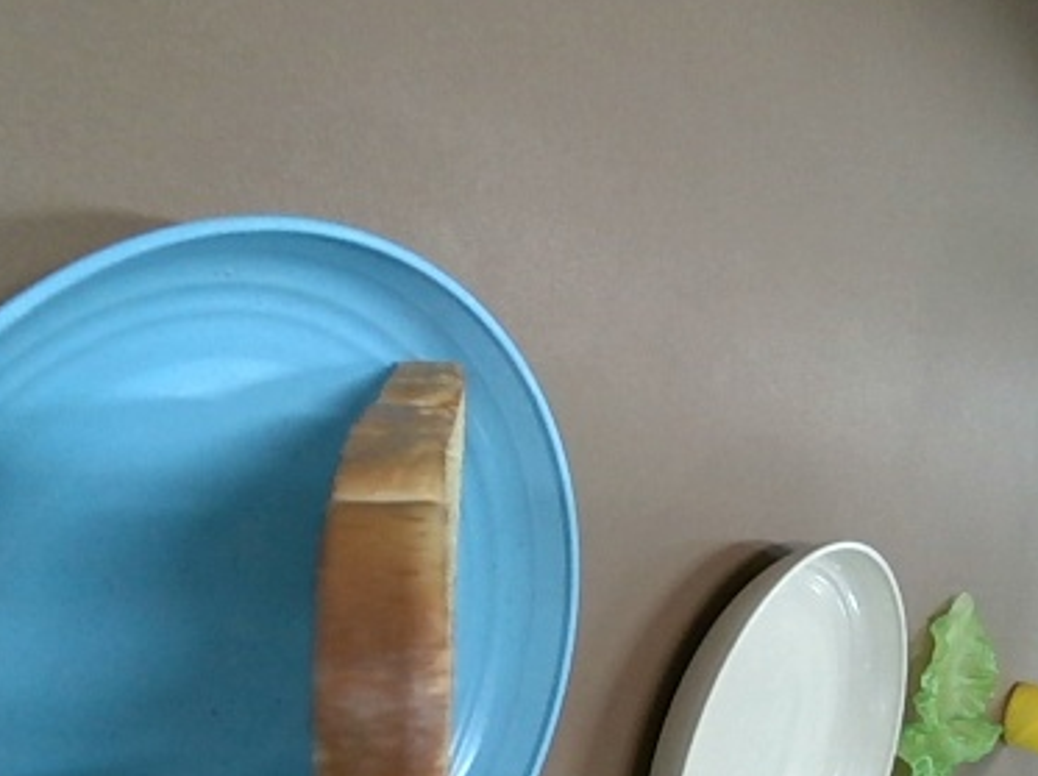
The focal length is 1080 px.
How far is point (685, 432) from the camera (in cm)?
38.8
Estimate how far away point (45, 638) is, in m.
0.21
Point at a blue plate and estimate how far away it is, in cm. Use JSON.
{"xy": [32, 752], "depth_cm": 21.6}
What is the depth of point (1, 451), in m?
0.20
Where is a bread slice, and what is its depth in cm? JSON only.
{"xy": [382, 668], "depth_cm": 13.6}
